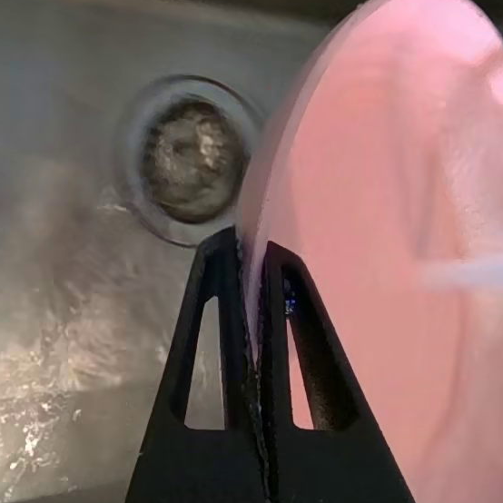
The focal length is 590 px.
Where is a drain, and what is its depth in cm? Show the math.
Location: (190, 136)
Endpoints: (161, 236), (206, 79)
Apparent size = sqrt((206 - 161)^2 + (236 - 79)^2) = 163 px
Real size ≈ 11.5 cm
Distance = focal length * real size / apparent size = 590 * 11.5 / 163 = 41.6 cm
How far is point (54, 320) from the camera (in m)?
0.38
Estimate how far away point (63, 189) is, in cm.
38.2
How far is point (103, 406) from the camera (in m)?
0.40
